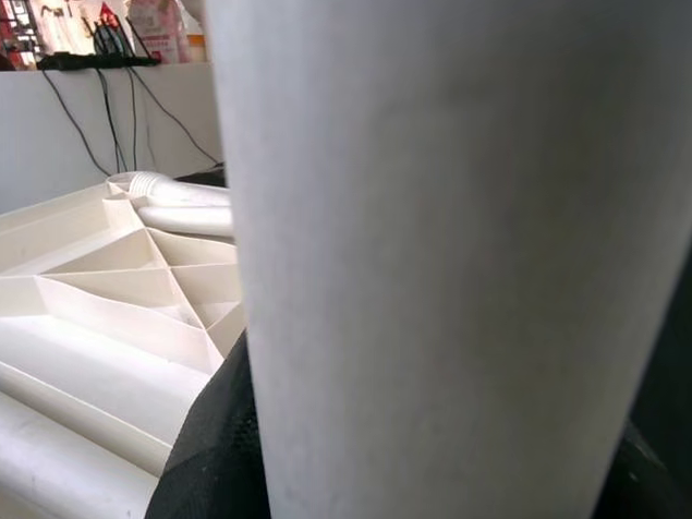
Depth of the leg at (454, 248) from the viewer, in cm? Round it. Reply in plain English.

The distance from the camera to the leg at (454, 248) is 5 centimeters.

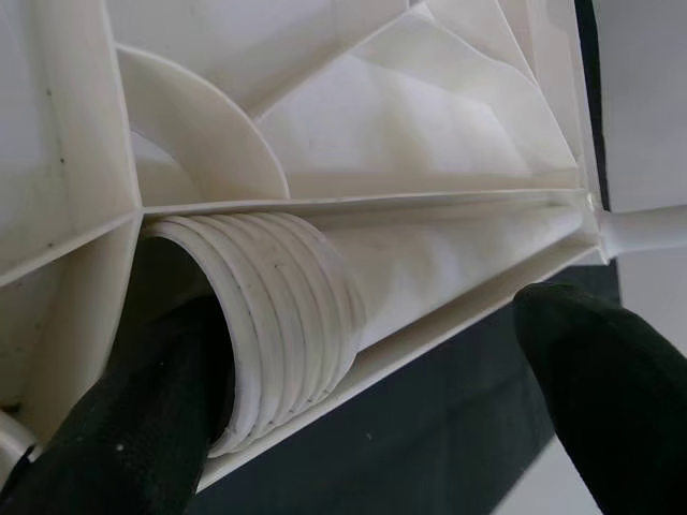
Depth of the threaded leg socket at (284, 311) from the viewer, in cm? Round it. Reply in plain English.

The distance from the camera to the threaded leg socket at (284, 311) is 7 centimeters.

